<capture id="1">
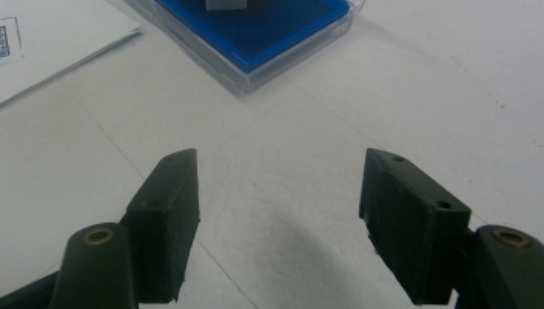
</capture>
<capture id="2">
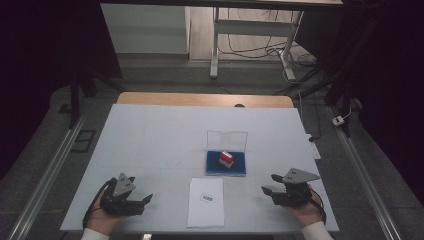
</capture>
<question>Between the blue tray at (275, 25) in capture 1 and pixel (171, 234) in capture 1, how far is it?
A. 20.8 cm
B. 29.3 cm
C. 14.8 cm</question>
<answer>C</answer>
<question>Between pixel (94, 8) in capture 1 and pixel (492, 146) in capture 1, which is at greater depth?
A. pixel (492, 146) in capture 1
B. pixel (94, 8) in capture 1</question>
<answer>B</answer>
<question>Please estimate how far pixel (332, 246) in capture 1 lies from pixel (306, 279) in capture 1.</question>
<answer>1.8 cm</answer>
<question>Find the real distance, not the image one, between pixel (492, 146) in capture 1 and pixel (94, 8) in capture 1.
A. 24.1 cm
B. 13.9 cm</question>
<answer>A</answer>
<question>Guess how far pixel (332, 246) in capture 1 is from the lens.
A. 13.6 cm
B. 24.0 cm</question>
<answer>A</answer>
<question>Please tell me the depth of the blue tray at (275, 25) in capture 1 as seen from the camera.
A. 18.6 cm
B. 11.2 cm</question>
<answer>A</answer>
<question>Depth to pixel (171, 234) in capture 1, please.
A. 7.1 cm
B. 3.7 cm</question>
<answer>A</answer>
